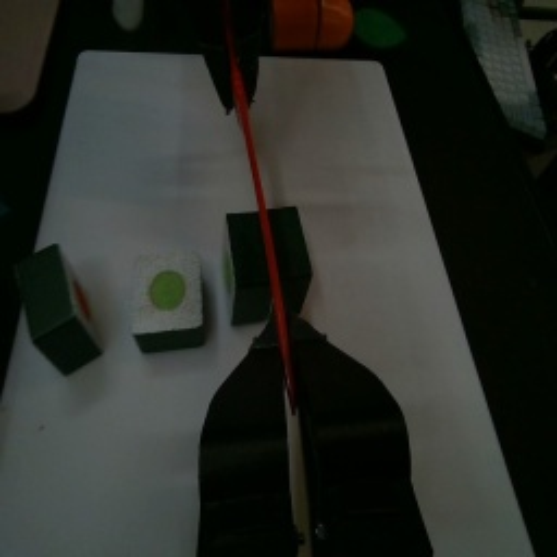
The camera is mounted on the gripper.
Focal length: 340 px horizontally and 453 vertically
I need to know which is nearer the camera, the spot at (38, 486) or the spot at (88, 246). Tell me briefly.
=> It's the spot at (38, 486).
How far apart, point to point, are the spot at (88, 246) and the spot at (218, 336)? Measure in metres. Tell me briefly.
=> The distance is about 0.098m.
Estimate the distance that separates the spot at (410, 270) and the spot at (179, 268). Measure in metres. Tell me briefly.
=> That's roughly 0.153m.
Range to the spot at (64, 192)? Measure in metres. Tell me briefly.
=> That's 0.229m.
Tell me whether the spot at (179, 268) is closer to the camera than the spot at (410, 270).
=> yes
Is the spot at (218, 336) less than 0.39m out from the lens?
=> yes
